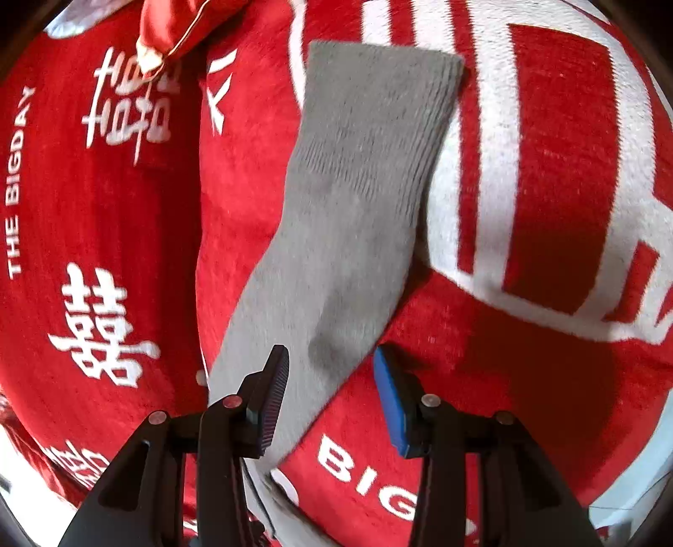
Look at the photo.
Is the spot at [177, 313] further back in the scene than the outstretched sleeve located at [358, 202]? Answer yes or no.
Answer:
Yes
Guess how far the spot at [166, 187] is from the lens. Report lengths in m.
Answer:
About 0.268 metres
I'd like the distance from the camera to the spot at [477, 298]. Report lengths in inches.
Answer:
About 3.6 inches
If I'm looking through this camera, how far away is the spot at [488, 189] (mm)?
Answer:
About 76 millimetres
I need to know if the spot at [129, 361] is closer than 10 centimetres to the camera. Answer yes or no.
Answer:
No
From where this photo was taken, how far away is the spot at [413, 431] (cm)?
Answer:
About 6.8 centimetres
